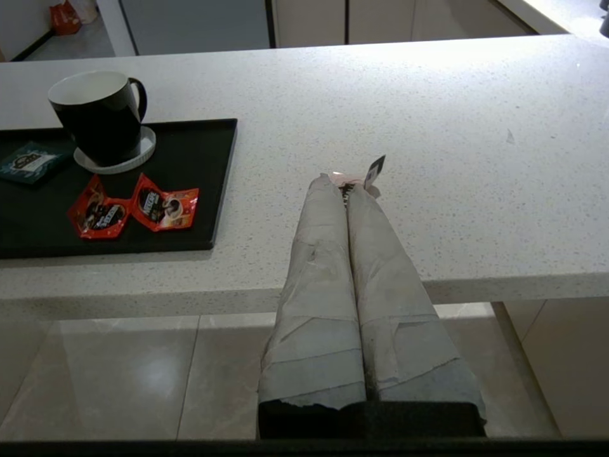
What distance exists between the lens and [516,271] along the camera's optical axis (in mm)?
374

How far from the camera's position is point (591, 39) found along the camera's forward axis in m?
0.764

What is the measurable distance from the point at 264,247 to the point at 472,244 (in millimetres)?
206

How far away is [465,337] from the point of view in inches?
50.50

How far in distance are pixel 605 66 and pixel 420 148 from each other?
1.382 ft

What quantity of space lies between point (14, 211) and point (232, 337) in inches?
37.04

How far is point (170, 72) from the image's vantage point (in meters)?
0.748

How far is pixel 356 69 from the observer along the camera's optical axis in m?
0.709

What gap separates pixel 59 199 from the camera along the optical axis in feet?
1.586

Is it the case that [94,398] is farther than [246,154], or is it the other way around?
[94,398]

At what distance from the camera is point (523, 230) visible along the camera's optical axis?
0.410 meters

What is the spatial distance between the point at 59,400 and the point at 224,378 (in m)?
0.497

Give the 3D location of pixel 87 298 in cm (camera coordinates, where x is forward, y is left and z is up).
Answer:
(37.7, 19.9, -6.4)

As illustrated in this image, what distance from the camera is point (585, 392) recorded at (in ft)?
3.027

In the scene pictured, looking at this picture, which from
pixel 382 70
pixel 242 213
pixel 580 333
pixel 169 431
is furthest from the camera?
pixel 169 431

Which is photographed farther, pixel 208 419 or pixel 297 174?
pixel 208 419

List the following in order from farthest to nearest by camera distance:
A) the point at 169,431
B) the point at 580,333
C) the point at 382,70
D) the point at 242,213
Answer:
the point at 169,431
the point at 580,333
the point at 382,70
the point at 242,213

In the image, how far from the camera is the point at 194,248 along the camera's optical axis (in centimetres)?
40.7

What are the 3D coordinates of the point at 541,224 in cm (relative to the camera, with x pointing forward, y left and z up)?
(41.4, -24.3, 0.4)

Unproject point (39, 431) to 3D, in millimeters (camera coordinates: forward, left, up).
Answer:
(1163, 759, -579)

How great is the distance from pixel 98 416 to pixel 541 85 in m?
1.355

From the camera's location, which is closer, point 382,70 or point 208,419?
point 382,70

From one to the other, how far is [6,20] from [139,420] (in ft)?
11.442
